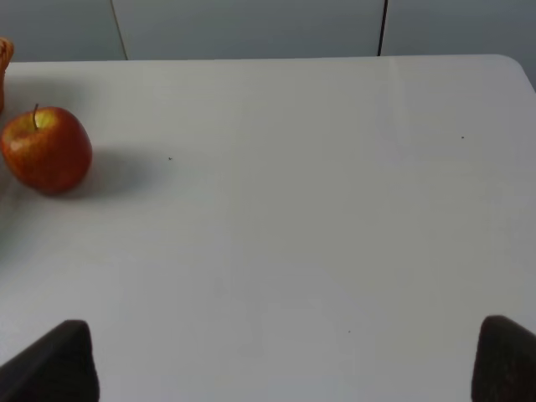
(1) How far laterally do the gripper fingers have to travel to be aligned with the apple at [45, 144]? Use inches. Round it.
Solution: left 8
